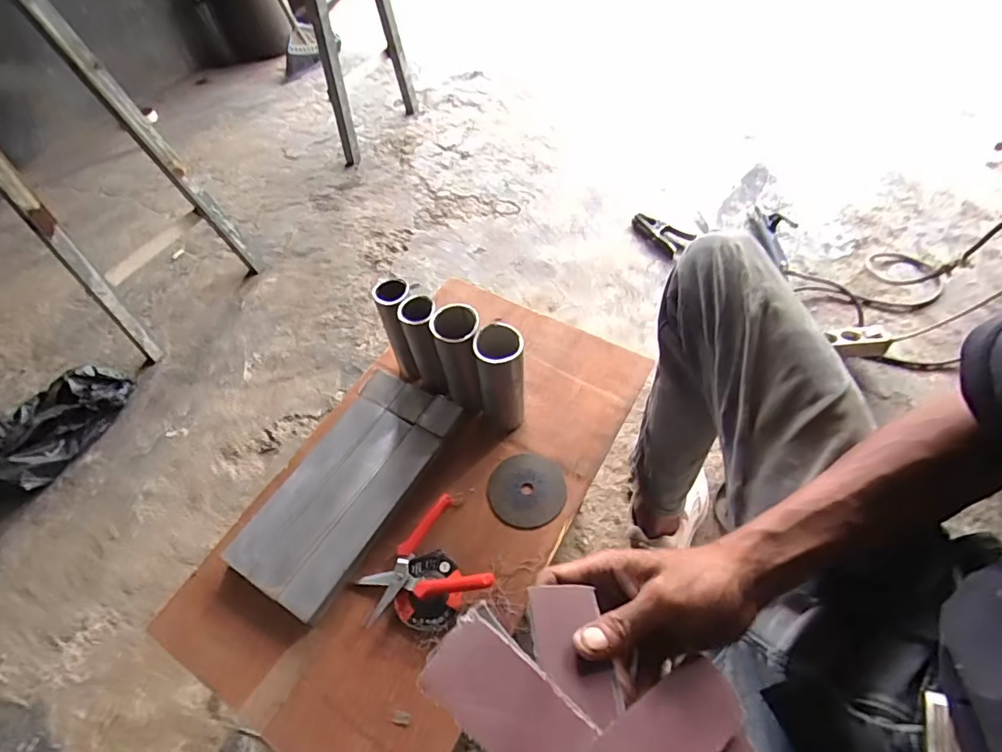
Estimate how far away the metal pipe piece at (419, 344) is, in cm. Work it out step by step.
Edges: (414, 295), (430, 392)
Real span ≈ 13.9 cm
Apparent span = √((430 − 414)² + (392 − 295)²) = 98 px
Focal length ≈ 500 px
Distance = focal length × real span / apparent span = 500 × 13.9 / 98 = 70.9 cm
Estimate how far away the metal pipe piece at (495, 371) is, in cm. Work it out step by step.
Edges: (498, 321), (499, 431)
Real span ≈ 14.8 cm
Apparent span = √((499 − 498)² + (431 − 321)²) = 110 px
Distance = focal length × real span / apparent span = 500 × 14.8 / 110 = 67.3 cm
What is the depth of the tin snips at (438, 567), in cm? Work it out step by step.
Edges: (357, 586), (450, 494)
Real span ≈ 15.8 cm
Apparent span = √((450 − 357)² + (586 − 494)²) = 131 px
Distance = focal length × real span / apparent span = 500 × 15.8 / 131 = 60.3 cm
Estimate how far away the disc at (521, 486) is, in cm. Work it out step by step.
Edges: (486, 491), (567, 491)
Real span ≈ 10.7 cm
Apparent span = 567 − 486 = 81 px
Distance = focal length × real span / apparent span = 500 × 10.7 / 81 = 66.0 cm
